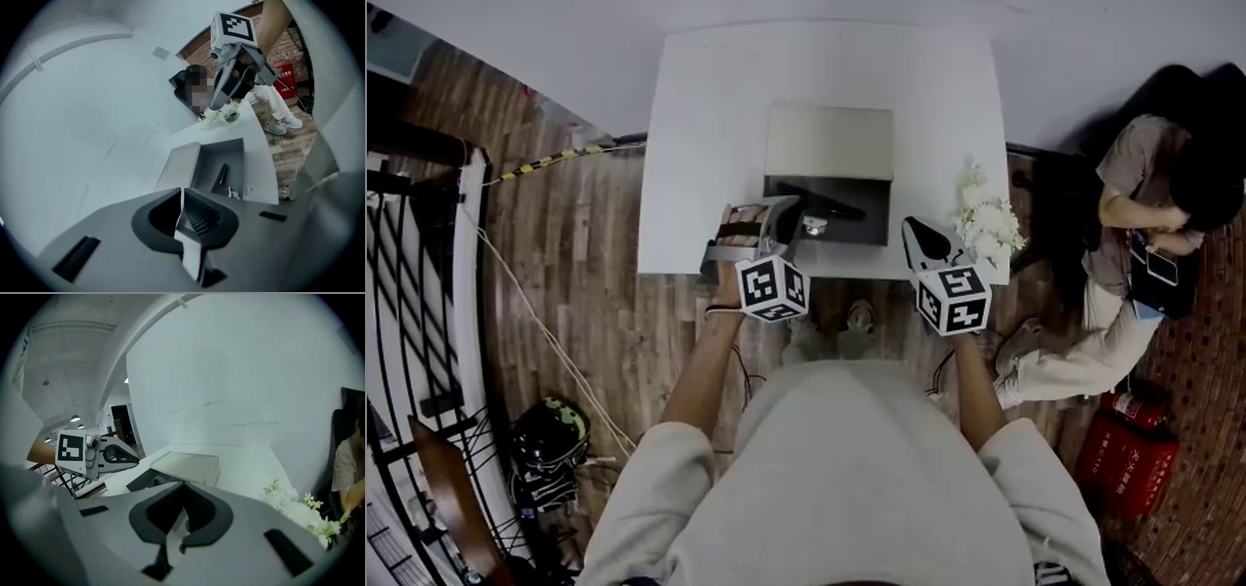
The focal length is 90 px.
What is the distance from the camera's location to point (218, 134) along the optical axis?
13.37 inches

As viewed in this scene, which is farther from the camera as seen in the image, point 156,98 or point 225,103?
point 156,98

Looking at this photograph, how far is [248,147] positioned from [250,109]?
0.637 ft

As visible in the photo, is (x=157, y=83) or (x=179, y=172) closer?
(x=179, y=172)

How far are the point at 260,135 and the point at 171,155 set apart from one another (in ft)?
1.025

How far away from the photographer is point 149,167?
1.832 feet

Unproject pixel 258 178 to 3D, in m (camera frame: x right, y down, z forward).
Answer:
(0.175, 0.073, 0.153)

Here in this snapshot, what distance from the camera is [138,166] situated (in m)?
0.510

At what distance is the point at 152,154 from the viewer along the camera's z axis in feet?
1.968

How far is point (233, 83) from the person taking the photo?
118mm

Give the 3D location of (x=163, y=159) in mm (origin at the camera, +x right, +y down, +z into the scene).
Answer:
(-117, 83, 542)

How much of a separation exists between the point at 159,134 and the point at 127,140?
0.820 feet

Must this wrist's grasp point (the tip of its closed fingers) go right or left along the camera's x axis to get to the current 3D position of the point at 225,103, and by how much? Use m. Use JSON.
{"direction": "right", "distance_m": 0.077}

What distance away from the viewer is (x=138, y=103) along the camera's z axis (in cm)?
59.3

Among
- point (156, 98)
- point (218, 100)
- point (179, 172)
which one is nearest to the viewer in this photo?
point (218, 100)

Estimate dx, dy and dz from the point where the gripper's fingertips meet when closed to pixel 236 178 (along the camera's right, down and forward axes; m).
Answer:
(0.131, 0.029, 0.082)

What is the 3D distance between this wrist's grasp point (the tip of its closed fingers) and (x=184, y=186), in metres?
0.106

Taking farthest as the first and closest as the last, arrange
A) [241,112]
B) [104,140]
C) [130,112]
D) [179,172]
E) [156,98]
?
[156,98], [130,112], [104,140], [241,112], [179,172]

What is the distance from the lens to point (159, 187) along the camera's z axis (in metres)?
0.262

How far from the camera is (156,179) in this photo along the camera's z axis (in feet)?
1.469

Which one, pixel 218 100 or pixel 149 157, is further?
pixel 149 157

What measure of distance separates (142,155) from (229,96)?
560mm

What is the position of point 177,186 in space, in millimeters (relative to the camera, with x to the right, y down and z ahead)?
(-12, 108, 219)

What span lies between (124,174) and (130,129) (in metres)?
0.295

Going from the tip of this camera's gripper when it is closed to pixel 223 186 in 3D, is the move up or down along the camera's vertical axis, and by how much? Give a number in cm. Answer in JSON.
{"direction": "down", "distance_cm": 4.9}

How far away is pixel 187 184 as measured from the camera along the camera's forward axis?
8.10 inches

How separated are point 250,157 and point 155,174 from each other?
18.97 inches
